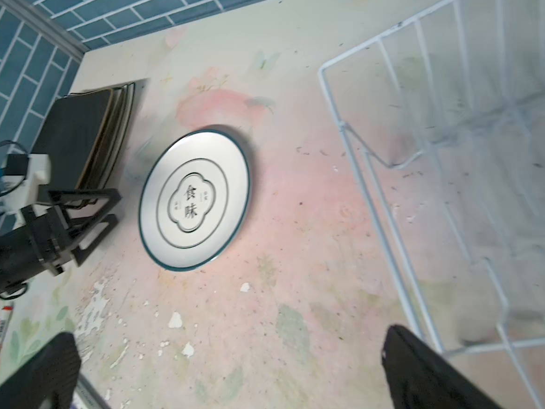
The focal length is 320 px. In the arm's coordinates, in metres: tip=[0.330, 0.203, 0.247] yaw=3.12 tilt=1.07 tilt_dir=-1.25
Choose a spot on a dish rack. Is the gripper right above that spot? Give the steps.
Dish rack: pixel (500, 104)
Spot straight below the gripper: (366, 348)
Error right in the picture ≈ 0.155 m
Error up in the picture ≈ 0.181 m
Picture right, in the arm's axes = (cos(yaw), sin(yaw)) = (cos(3.12), sin(3.12)) = (-1.000, 0.022)
Picture up, in the arm's axes = (-sin(yaw), cos(yaw)) = (-0.022, -1.000)
Move = error right × picture right + error up × picture up = 0.155 × (-1.000, 0.022) + 0.181 × (-0.022, -1.000) = (-0.159, -0.178) m
New position = tip + move = (0.330, 0.203) + (-0.159, -0.178) = (0.171, 0.025) m
Length of the move = √((-0.159)² + (-0.178)²) = 0.239 m
Lined up (within 0.02 m)? 0.239 ≥ 0.02, so no
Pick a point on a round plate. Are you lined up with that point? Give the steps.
Round plate: pixel (195, 197)
Spot straight below the gripper: (366, 348)
Error right in the picture ≈ -0.185 m
Error up in the picture ≈ 0.172 m
Picture right, in the arm's axes = (cos(yaw), sin(yaw)) = (cos(3.12), sin(3.12)) = (-1.000, 0.022)
Picture up, in the arm's axes = (-sin(yaw), cos(yaw)) = (-0.022, -1.000)
Move = error right × picture right + error up × picture up = -0.185 × (-1.000, 0.022) + 0.172 × (-0.022, -1.000) = (0.181, -0.176) m
New position = tip + move = (0.330, 0.203) + (0.181, -0.176) = (0.511, 0.027) m
Length of the move = √(0.181² + (-0.176)²) = 0.252 m
Lined up (within 0.02 m)? 0.252 ≥ 0.02, so no
